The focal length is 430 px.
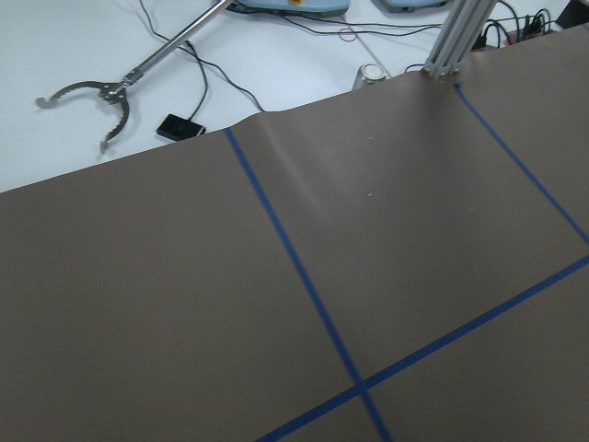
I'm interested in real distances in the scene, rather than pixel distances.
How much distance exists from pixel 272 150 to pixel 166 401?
0.347 m

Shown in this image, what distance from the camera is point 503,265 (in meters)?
0.603

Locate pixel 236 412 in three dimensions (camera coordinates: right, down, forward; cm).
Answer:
(-6.0, 19.5, 43.7)

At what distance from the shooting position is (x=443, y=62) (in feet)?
2.238

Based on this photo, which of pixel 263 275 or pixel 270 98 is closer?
pixel 263 275

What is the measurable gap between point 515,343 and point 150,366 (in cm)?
44.3

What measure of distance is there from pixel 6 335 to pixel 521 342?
595 mm

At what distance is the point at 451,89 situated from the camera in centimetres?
75.0

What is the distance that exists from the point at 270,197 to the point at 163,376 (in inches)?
10.09

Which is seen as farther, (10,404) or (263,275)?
(263,275)

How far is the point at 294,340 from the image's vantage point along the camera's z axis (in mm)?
488

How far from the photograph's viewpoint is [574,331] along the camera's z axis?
57.0 centimetres

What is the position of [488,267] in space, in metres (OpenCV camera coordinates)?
(0.270, 0.062, 0.595)

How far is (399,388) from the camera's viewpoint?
0.486 metres

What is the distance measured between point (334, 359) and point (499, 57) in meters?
0.680

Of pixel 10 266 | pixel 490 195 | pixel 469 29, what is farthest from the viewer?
pixel 490 195

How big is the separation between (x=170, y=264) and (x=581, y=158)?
70.7 cm

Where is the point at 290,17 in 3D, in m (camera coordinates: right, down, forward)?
(-0.008, -0.401, 0.836)

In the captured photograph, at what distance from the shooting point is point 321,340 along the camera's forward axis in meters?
0.494

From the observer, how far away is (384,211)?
0.606 metres

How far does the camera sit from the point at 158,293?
483 mm

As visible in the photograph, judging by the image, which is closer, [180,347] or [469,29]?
[180,347]

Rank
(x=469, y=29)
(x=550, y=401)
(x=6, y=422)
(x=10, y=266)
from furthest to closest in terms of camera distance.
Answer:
(x=469, y=29) → (x=550, y=401) → (x=10, y=266) → (x=6, y=422)
